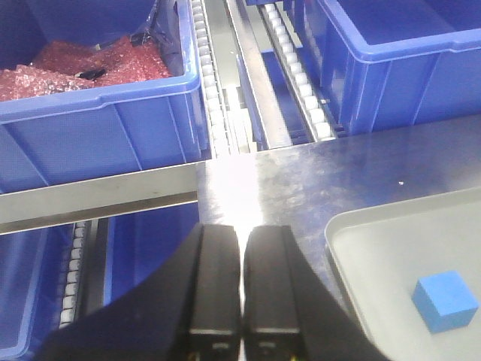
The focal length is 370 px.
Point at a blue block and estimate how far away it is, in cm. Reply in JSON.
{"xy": [445, 300], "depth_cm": 30.5}
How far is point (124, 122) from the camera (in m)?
0.47
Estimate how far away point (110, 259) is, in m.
0.91
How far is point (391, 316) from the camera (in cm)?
33.8
